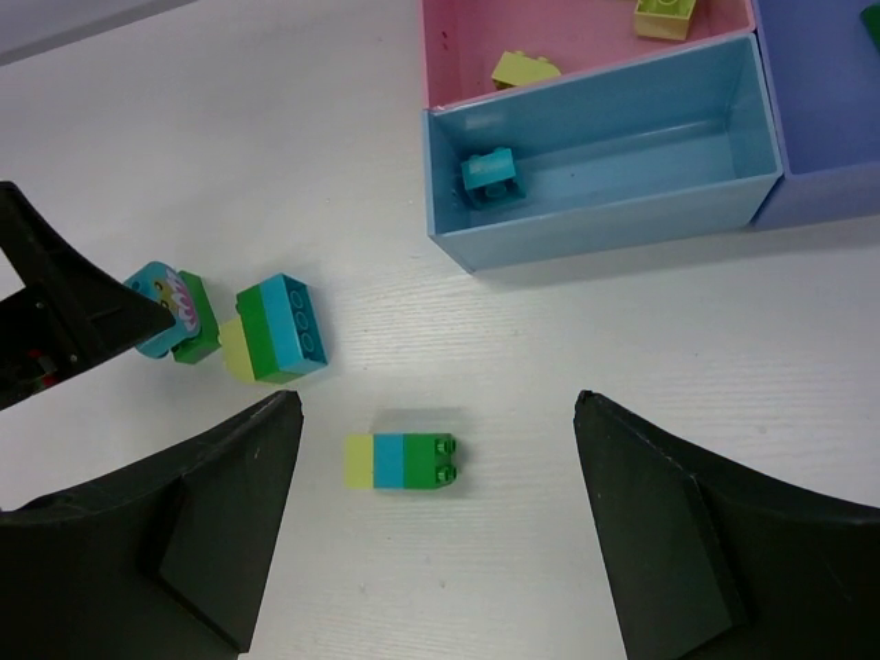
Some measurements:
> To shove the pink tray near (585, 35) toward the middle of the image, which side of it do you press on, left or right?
right
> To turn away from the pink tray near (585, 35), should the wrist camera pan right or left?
left
